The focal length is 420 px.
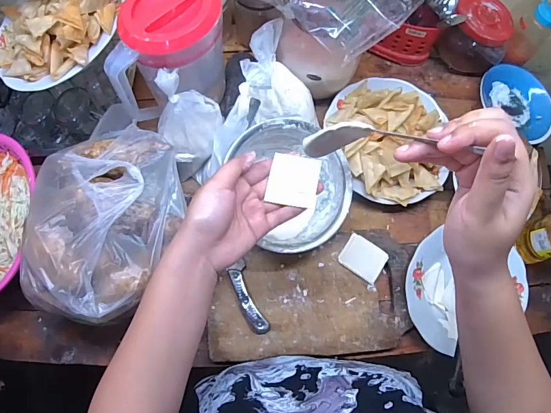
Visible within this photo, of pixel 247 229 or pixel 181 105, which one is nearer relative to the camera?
pixel 247 229

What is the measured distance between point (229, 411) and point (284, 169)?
0.237 metres

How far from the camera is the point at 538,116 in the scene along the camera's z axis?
2.103 feet

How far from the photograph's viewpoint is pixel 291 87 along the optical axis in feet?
1.924

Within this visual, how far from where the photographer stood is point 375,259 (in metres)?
0.596

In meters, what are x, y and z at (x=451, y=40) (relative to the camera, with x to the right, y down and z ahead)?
(0.290, -0.288, 0.628)

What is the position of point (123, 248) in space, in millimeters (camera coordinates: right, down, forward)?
(-178, 46, 466)

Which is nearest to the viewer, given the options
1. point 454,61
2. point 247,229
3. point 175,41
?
point 247,229

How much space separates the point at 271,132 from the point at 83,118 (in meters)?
0.310

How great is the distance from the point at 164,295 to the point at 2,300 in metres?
0.437

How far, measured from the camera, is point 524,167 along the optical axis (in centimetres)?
22.4

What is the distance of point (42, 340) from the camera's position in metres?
0.576

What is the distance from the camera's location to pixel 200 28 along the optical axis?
46.9 cm

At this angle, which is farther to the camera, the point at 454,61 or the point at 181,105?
the point at 454,61

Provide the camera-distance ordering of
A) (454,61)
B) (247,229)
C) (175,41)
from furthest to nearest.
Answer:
(454,61) > (175,41) > (247,229)

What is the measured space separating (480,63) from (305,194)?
475mm

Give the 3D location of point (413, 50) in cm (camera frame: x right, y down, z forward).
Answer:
(23.0, -27.3, 65.8)

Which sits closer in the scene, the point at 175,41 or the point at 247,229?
the point at 247,229

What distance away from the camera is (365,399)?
13.05 inches

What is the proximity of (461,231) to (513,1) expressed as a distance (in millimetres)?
619

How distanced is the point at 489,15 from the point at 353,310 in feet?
1.732

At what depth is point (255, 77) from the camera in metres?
0.511

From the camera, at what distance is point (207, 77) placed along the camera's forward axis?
57.9 centimetres
